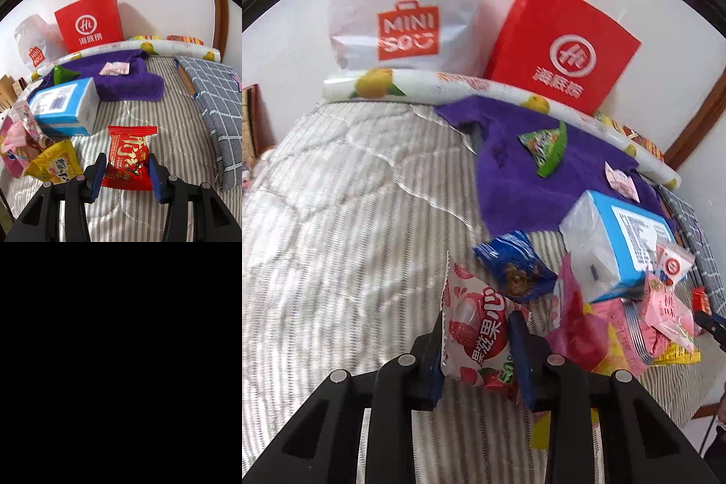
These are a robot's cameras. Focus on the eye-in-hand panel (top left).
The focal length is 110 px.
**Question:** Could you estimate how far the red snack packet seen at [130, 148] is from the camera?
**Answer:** 10.8 centimeters

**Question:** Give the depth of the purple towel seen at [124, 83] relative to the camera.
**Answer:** 19.9 centimeters

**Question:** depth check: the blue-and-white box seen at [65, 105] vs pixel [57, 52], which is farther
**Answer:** Pixel [57, 52]

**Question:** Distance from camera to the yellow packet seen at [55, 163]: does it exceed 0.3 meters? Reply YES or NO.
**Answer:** NO

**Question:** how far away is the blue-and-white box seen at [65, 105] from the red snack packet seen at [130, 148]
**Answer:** 11.3 centimeters

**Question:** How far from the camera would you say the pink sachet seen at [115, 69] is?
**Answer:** 27.2 centimeters

